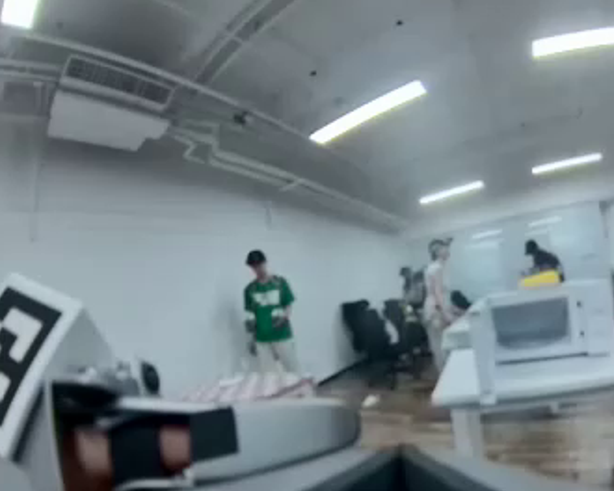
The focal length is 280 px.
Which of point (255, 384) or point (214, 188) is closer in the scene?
point (255, 384)

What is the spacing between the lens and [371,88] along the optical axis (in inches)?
136.33

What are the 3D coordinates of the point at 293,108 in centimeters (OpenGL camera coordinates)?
(-24.4, 180.2, -378.1)

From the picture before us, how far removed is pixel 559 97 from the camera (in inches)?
121.62

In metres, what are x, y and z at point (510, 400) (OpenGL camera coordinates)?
(0.538, -0.414, -0.541)

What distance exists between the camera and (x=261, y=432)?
99mm

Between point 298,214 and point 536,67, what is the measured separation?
3.92 meters

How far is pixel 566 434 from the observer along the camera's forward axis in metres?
0.94

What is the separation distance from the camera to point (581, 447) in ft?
2.53

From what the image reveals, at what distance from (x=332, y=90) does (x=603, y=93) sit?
4.07 meters

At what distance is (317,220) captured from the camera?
467.4 centimetres

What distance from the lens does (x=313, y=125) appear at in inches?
165.13

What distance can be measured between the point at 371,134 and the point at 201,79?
2679 millimetres

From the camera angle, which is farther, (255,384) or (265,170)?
(265,170)

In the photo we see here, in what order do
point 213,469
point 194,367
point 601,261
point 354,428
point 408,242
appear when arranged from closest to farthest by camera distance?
point 213,469
point 354,428
point 194,367
point 601,261
point 408,242

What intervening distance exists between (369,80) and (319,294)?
2949mm

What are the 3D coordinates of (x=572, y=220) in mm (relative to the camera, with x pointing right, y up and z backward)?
(5056, 807, -3989)

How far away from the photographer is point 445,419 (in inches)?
68.26

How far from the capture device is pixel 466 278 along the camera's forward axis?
5.38 m

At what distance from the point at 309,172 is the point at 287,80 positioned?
5.020ft

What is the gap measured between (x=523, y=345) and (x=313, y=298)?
3.41 m

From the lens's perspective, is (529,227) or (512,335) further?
(529,227)

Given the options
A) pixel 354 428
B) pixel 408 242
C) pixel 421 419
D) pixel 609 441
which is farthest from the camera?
pixel 408 242
